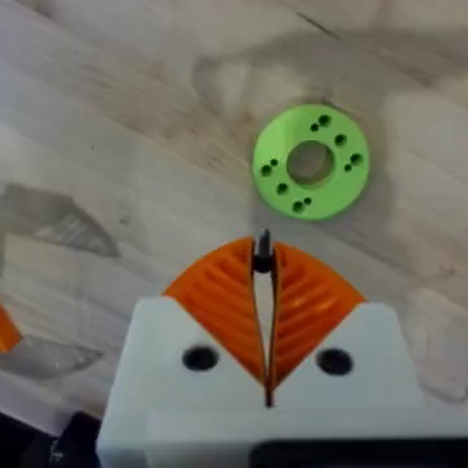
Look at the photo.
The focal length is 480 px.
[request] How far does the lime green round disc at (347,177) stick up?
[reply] About 0.8 inches.
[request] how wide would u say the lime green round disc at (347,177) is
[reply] About 3.3 inches.
